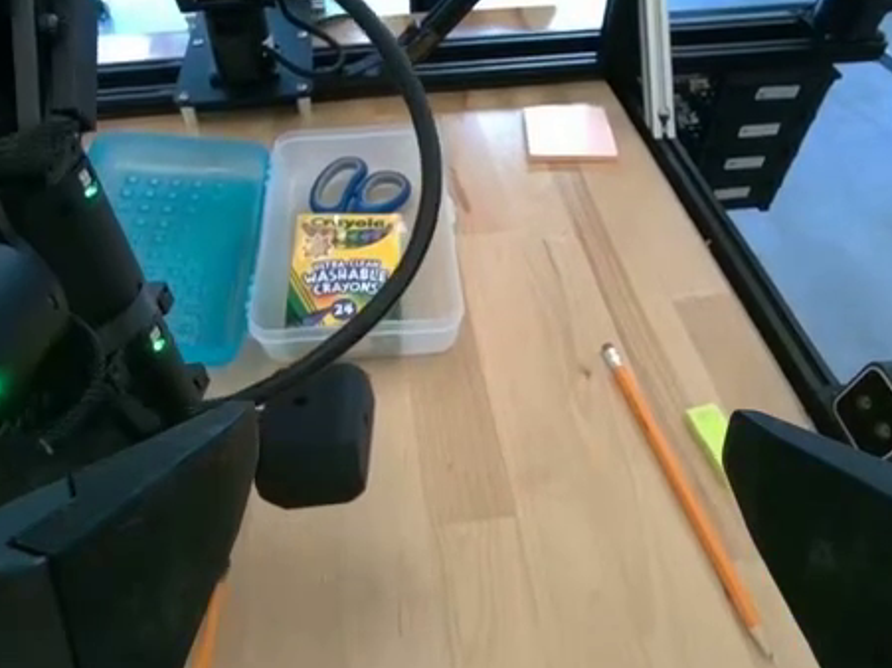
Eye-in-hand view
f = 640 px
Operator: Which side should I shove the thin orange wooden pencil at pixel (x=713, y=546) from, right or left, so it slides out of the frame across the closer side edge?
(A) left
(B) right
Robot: A
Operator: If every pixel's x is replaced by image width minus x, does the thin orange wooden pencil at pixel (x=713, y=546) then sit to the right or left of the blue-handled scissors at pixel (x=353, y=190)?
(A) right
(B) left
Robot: B
